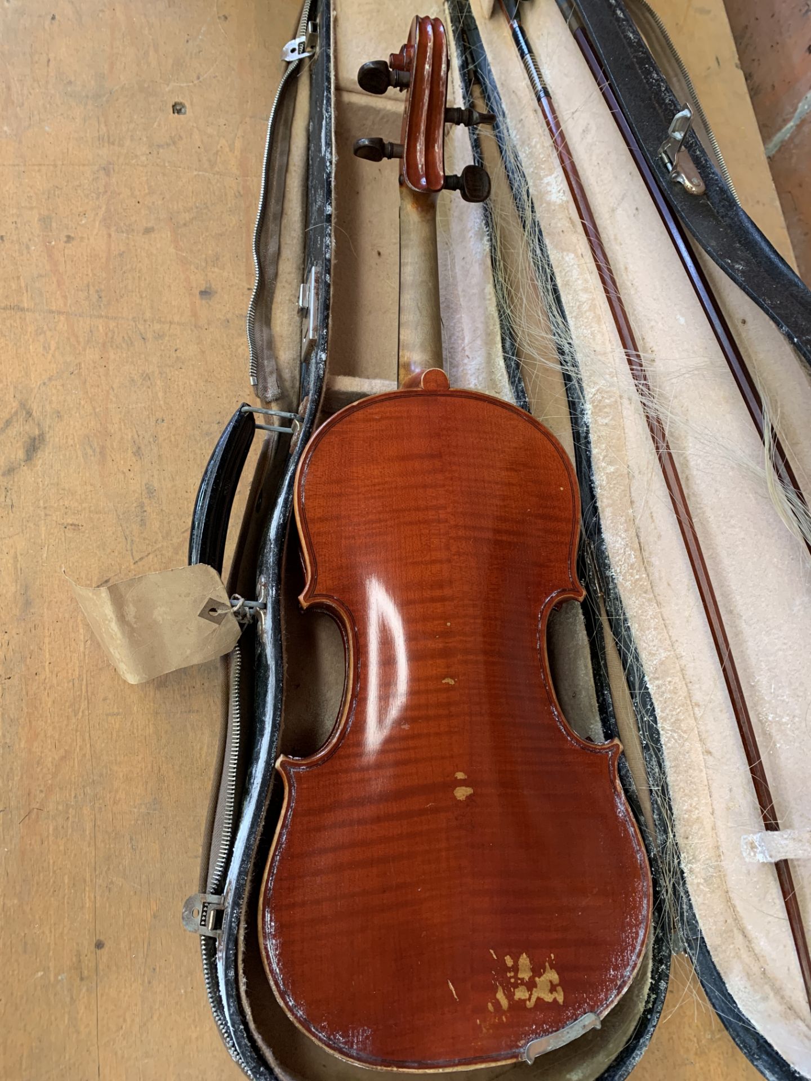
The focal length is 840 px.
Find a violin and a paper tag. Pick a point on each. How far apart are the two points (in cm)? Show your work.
Violin: pixel (448, 706), depth ≈ 45.0 cm
Paper tag: pixel (161, 620), depth ≈ 46.9 cm
Offset across the image ≈ 16.6 cm
Depth offset = 46.9 - 45.0 = 1.9 cm
Total distance = sqrt(offset across the image^2 + depth offset^2) = sqrt(16.6^2 + 1.9^2) = 16.7 cm
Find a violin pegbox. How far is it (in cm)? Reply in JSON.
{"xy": [423, 115], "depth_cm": 56.3}
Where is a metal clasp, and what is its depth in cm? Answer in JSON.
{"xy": [680, 153], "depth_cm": 52.5}
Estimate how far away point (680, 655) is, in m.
0.53
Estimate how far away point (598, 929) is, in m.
0.45
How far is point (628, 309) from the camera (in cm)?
58.2
